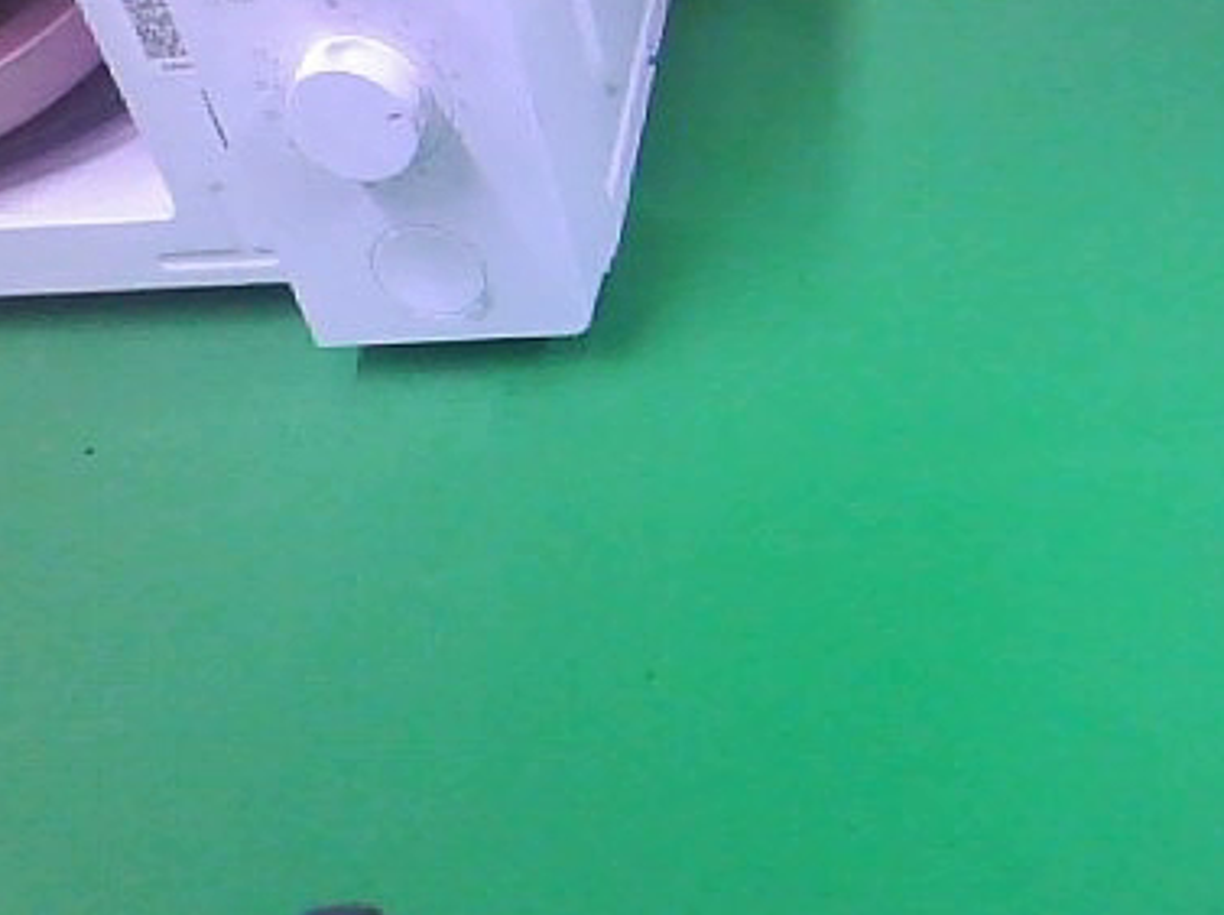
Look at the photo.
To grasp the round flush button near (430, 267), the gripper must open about 0.034 meters.
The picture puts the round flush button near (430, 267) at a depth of 0.499 meters.
